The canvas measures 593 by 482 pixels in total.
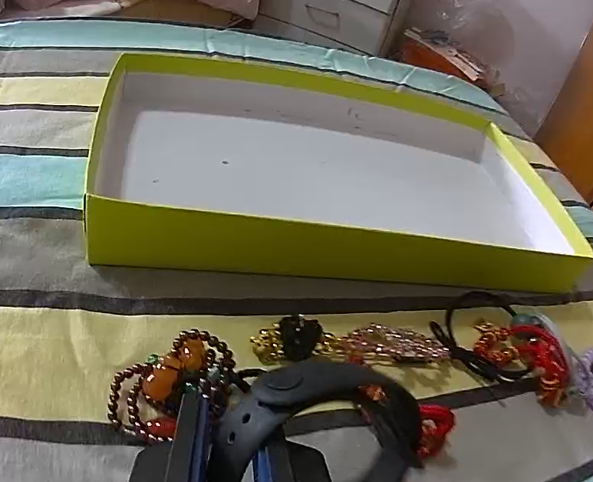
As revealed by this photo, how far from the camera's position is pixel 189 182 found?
0.752 feet

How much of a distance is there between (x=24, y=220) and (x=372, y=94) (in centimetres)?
23.7

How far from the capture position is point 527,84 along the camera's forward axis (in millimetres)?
1529

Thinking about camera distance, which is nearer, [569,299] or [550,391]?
[550,391]

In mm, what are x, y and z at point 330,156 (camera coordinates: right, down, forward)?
(21, -52, 285)

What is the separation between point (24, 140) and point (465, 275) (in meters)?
0.241

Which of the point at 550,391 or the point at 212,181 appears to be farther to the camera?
the point at 212,181

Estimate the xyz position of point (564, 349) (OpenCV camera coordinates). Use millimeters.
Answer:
(127, 47, 191)

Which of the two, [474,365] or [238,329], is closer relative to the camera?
[238,329]

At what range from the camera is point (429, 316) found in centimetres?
21.3

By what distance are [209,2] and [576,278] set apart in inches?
42.17

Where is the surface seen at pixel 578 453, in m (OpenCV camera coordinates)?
(0.138, 0.095, 0.178)

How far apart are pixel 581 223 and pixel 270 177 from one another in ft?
0.904

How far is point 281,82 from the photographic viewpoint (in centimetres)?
29.6

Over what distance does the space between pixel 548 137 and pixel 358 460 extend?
158.5cm

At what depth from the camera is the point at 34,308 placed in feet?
0.495

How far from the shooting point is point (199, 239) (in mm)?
176

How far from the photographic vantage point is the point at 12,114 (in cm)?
23.6

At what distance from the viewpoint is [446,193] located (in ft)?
0.983

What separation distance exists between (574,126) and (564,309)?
119.5 centimetres

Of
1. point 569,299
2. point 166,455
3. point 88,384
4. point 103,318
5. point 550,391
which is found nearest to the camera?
point 166,455

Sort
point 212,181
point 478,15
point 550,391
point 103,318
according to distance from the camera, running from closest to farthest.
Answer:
point 103,318, point 550,391, point 212,181, point 478,15

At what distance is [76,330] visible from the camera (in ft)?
0.496
